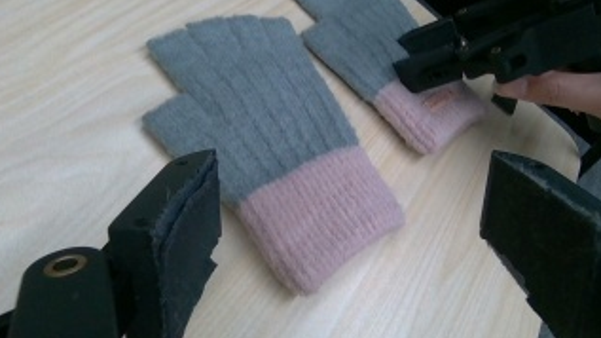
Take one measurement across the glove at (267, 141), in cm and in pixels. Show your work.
Real size ≈ 15.2 cm
Edge pixels: (182, 30), (353, 253)
Apparent size = sqrt((353 - 182)^2 + (253 - 30)^2) = 281 px
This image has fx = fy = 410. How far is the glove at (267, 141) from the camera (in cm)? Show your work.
Depth = focal length * real size / apparent size = 410 * 15.2 / 281 = 22.2 cm
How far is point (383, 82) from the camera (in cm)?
26.6
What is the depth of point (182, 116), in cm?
20.5
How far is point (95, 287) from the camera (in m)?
0.06
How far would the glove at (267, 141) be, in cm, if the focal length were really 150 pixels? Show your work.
Depth = focal length * real size / apparent size = 150 * 15.2 / 281 = 8.1 cm
